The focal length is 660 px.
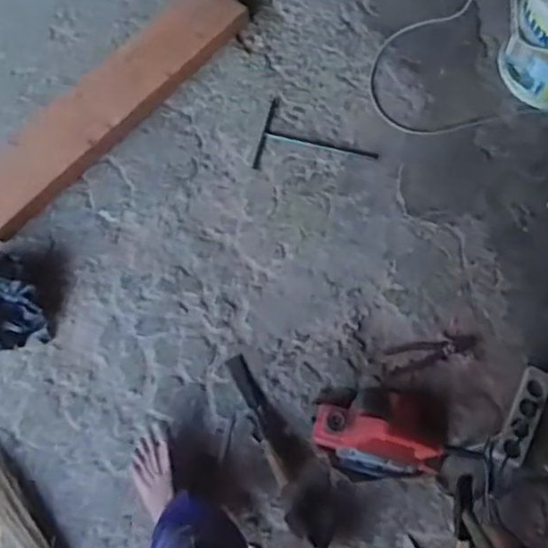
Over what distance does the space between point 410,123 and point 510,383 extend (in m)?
0.652

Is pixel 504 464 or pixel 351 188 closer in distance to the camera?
pixel 504 464

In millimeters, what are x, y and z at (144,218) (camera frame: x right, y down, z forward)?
(-298, -131, 1543)

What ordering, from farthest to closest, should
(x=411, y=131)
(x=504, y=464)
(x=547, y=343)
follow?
(x=411, y=131), (x=547, y=343), (x=504, y=464)

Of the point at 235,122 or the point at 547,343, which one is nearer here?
the point at 547,343

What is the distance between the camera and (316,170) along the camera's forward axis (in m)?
1.565

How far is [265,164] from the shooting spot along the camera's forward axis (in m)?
1.566

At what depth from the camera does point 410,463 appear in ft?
4.330

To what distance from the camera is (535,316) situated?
4.705 feet

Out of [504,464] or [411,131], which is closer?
[504,464]

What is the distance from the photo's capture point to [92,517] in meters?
1.359

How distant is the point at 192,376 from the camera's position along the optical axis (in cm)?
142.8

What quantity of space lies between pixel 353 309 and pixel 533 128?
2.074 feet

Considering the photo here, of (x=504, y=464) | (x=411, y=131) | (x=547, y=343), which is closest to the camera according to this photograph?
(x=504, y=464)

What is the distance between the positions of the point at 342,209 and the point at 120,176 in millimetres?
525

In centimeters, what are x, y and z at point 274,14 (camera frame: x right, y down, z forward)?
(0.0, -68.5, 169.1)

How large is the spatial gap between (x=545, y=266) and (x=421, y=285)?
291 mm

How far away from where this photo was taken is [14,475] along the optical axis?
1.377m

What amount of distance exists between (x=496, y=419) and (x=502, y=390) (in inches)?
2.47

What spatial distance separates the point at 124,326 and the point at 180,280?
0.502 feet

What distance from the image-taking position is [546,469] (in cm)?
130.6

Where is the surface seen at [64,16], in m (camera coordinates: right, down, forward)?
(-0.545, -0.673, 1.711)

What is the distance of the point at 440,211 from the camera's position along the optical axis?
151.3 cm
